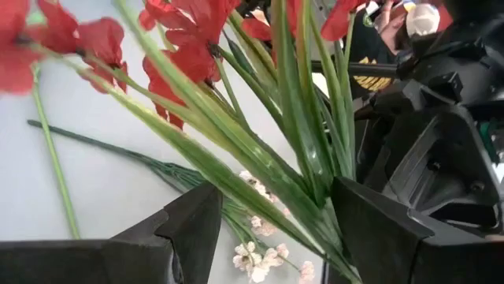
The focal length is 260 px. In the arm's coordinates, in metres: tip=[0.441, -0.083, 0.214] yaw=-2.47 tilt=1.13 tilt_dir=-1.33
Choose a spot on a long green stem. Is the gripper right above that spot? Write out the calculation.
Long green stem: pixel (61, 184)
Spot straight below the gripper: (278, 189)
Gap right in the image ≈ -0.071 m
Gap up in the image ≈ 0.057 m
Image right, in the arm's axes = (cos(yaw), sin(yaw)) = (cos(-2.47), sin(-2.47)) = (-0.783, -0.622)
Image up, in the arm's axes = (-sin(yaw), cos(yaw)) = (0.622, -0.783)
Move = gap right × image right + gap up × image up = -0.071 × (-0.783, -0.622) + 0.057 × (0.622, -0.783) = (0.091, 0.000) m
New position = tip + move = (0.441, -0.083) + (0.091, 0.000) = (0.532, -0.083) m
Distance to move = √(0.091² + 0.000²) = 0.091 m
Lined up (within 0.02 m)? 0.091 ≥ 0.02, so no
